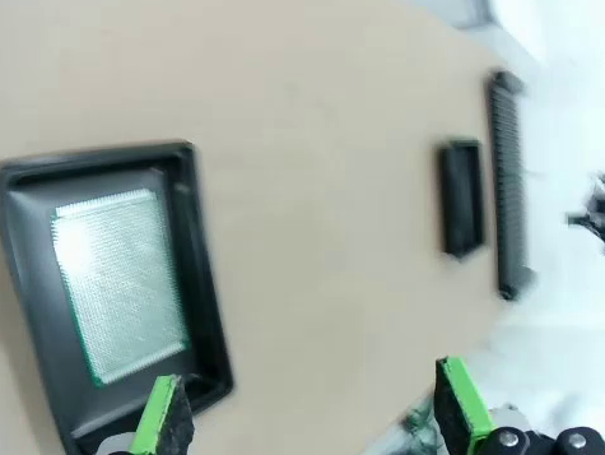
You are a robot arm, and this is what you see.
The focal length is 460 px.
Of the point at x=511, y=360 and the point at x=120, y=372, which is a longer way from the camera? -> the point at x=511, y=360
Which is nearer in depth, the point at x=600, y=365 or the point at x=55, y=349? -> the point at x=55, y=349
From this vantage point, how far off is the point at x=412, y=43? -> approximately 0.612 m
How far does the point at x=204, y=433 lie from the point of view of this shot? -> approximately 0.337 m
Would you say the point at x=189, y=191 lies more than 0.21 m from where the camera is? Reply YES or NO. -> YES
Determine the distance from the point at x=120, y=372 to the point at x=600, y=365. -> approximately 2.176 m
Estimate the real-world distance between the point at x=511, y=360 and the point at x=55, y=349. -> approximately 2.249 m
